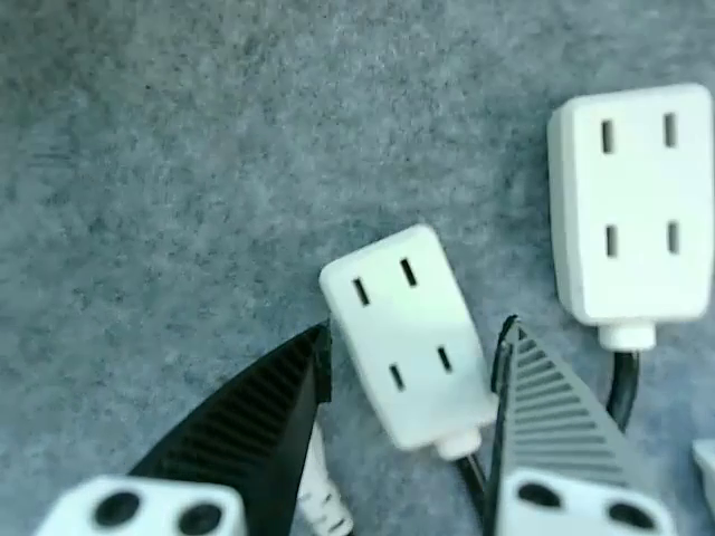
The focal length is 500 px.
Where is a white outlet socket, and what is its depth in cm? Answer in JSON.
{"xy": [391, 303], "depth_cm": 12.2}
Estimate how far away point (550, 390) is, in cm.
9.9
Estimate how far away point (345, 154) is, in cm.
13.6
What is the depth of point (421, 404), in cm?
12.3
